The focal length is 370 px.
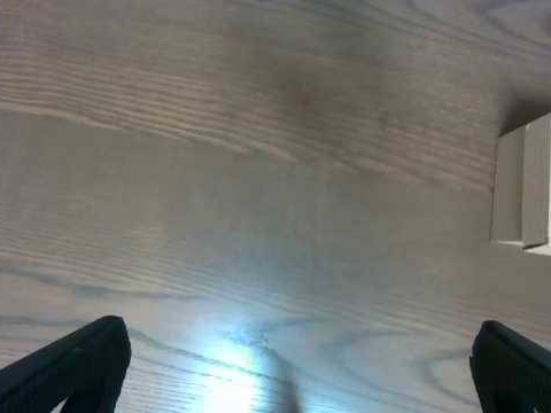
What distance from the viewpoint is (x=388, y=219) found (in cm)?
45.3

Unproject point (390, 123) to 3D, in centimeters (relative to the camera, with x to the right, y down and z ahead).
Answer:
(14.7, -10.6, 46.6)

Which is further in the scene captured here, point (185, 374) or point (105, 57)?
point (105, 57)

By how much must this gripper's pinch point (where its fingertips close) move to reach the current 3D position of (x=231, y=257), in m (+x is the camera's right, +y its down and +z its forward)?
(-0.058, 0.028, 0.359)

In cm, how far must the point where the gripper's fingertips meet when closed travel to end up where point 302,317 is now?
36.4

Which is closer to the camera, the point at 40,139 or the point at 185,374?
the point at 185,374

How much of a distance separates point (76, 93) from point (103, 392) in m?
0.481

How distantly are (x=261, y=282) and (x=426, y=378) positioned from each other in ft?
0.750

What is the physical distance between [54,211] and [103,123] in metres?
0.123

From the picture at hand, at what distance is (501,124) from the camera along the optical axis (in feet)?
1.517

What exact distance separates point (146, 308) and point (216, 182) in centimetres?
17.0

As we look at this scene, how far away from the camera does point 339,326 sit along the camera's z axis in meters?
0.442

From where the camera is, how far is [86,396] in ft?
0.277

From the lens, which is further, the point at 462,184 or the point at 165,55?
the point at 165,55

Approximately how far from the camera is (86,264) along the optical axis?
457 mm

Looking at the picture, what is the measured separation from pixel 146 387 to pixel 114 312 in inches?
3.73

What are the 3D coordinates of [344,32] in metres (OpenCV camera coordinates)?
(0.091, -0.228, 0.482)

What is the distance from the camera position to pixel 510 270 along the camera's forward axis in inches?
17.42

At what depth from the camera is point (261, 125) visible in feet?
1.544

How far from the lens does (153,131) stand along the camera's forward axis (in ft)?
1.552

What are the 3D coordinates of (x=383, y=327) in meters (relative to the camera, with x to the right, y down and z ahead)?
(0.131, 0.146, 0.440)

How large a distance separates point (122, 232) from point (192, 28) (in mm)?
275

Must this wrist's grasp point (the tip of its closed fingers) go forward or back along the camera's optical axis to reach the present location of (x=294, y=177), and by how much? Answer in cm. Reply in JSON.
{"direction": "forward", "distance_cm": 36.7}

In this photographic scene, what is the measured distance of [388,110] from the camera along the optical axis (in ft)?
1.537

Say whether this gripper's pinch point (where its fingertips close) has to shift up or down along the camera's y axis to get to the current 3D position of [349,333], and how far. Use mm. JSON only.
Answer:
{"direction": "down", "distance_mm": 118}
